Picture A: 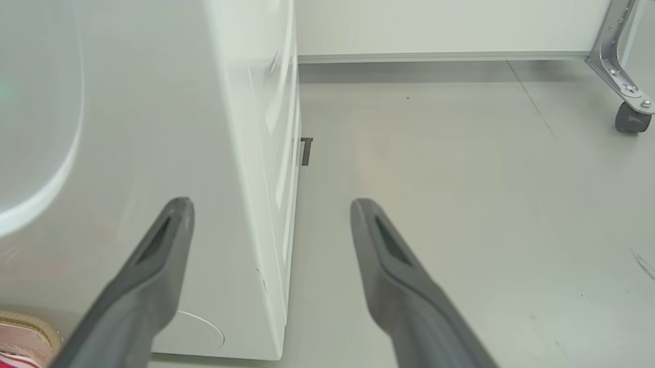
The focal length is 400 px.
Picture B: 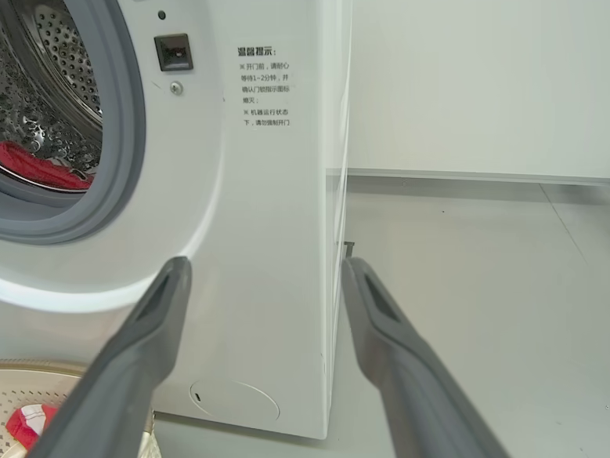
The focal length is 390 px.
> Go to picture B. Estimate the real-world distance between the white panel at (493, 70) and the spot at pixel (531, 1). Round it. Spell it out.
five inches
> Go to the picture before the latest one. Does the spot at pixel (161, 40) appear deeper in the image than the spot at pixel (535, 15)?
nope
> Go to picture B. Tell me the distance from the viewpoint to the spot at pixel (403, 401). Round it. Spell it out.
three inches
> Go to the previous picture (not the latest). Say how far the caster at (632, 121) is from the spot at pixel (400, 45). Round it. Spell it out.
sixteen inches
